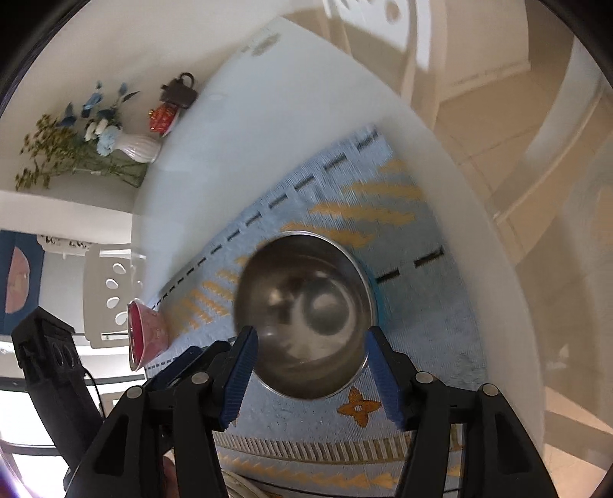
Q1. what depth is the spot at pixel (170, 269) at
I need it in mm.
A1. Depth: 411mm.

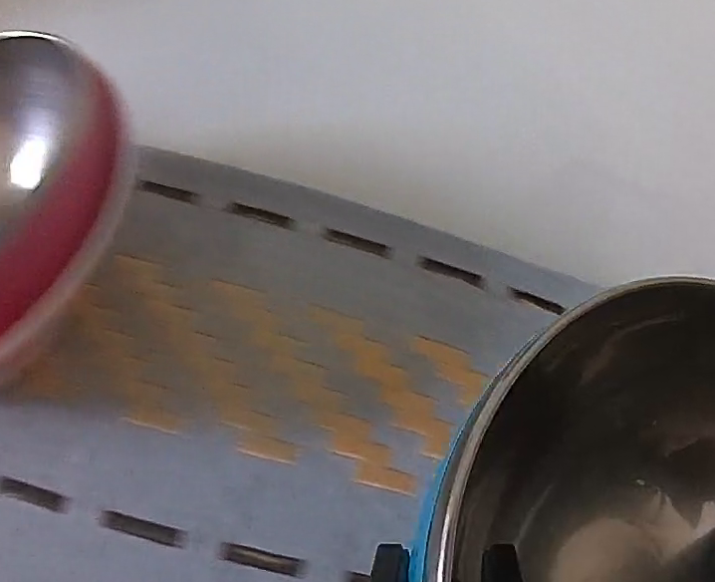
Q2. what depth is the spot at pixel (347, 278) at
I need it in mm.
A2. Depth: 232mm.

